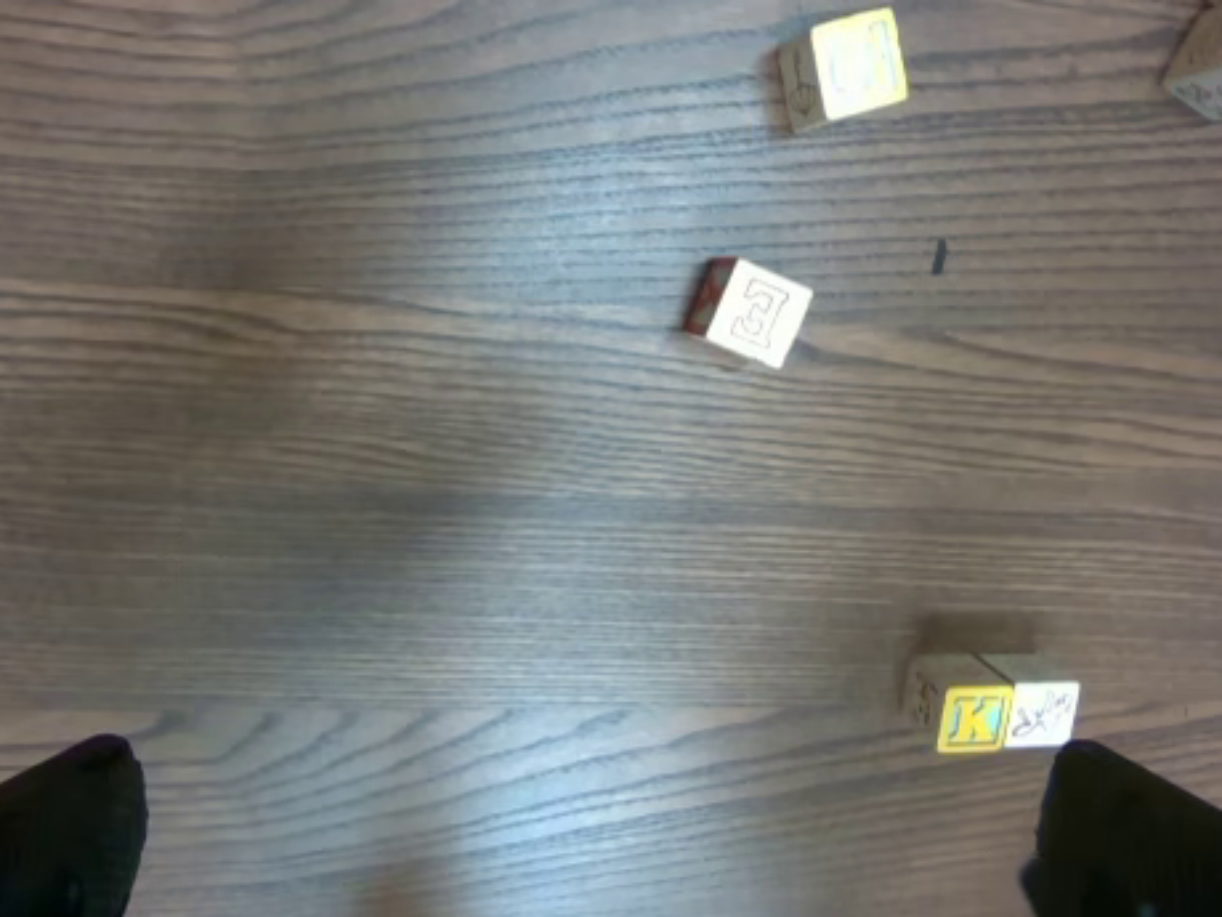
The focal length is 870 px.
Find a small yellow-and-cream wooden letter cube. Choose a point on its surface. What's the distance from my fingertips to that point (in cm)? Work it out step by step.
Where the fingertips would meet: at (571, 786), depth ≈ 9.5 cm
Small yellow-and-cream wooden letter cube: at (846, 70), depth ≈ 28.5 cm
Ahead = object depth − fingertip depth = 28.5 − 9.5 = 19.0 cm
Right of the fingertips ≈ 8.9 cm
Down from the fingertips ≈ -17.0 cm
Distance = √(ahead² + right² + down²) = √(19.0² + 8.9² + (-17.0)²) = 27.0 cm
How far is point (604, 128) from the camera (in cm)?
30.7
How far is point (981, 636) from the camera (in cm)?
38.0
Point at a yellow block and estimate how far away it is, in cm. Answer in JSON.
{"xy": [976, 705], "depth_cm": 35.2}
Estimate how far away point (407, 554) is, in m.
0.334
